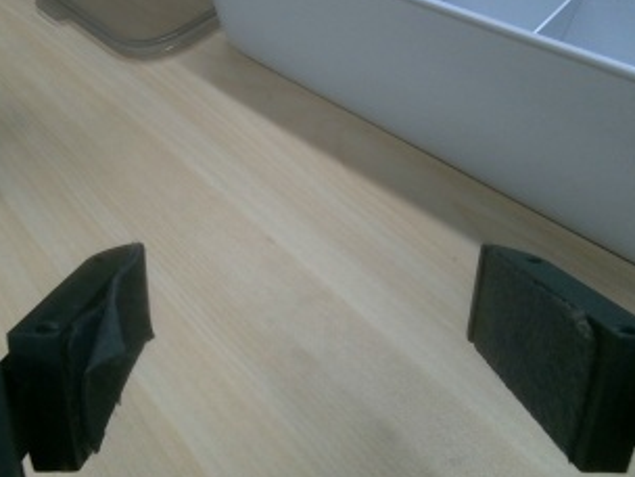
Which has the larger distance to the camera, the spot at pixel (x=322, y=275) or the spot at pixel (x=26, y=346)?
The spot at pixel (x=322, y=275).
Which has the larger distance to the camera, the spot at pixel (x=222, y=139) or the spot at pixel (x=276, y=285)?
The spot at pixel (x=222, y=139).
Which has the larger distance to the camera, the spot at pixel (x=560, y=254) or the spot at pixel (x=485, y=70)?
The spot at pixel (x=560, y=254).
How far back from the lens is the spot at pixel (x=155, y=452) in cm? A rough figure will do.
16 cm.
